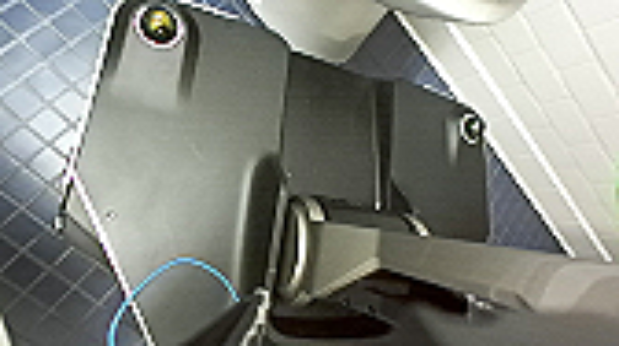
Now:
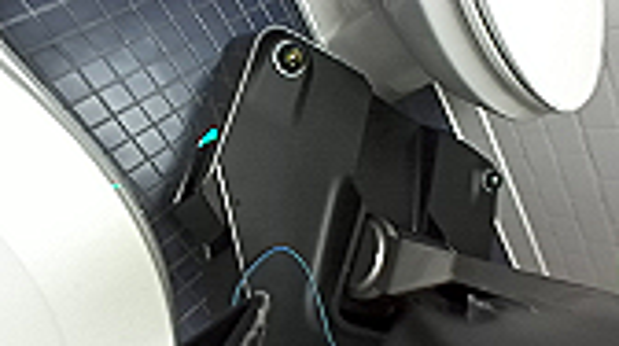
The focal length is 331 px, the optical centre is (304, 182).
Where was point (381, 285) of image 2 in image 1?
[307, 286]
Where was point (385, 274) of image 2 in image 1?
[309, 271]
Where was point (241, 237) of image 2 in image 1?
[120, 258]
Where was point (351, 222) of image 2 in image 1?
[271, 212]
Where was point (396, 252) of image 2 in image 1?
[318, 241]
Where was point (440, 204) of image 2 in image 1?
[406, 168]
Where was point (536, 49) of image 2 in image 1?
out of view
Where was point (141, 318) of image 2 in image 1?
out of view
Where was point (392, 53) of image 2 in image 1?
[322, 1]
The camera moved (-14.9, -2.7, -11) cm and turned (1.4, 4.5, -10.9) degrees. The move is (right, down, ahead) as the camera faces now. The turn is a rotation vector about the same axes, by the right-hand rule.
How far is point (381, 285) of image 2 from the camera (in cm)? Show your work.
Match in image 1: (307, 286)
Lens distortion: small
Without the rotation = (307, 286) rotated by (-1.4, -4.5, 10.9) degrees = (260, 292)
Disparity in x = 260 - 381 = -121 px
Pixels from centre = 260 - 304 = -44 px
Depth = (focal length * move right - pixels from centre * move ahead) / disparity = (331 * (-14.9) - (-44) * (-11)) / (-121) = (-4931.9 - 484) / (-121) = -5415.9 / (-121) = 44.8 cm
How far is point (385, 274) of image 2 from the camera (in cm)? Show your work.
Match in image 1: (309, 271)
Lens distortion: small
Without the rotation = (309, 271) rotated by (-1.4, -4.5, 10.9) degrees = (265, 277)
Disparity in x = 265 - 385 = -120 px
Pixels from centre = 265 - 304 = -39 px
Depth = (focal length * move right - pixels from centre * move ahead) / disparity = (331 * (-14.9) - (-39) * (-11)) / (-120) = (-4931.9 - 429) / (-120) = -5360.9 / (-120) = 44.7 cm
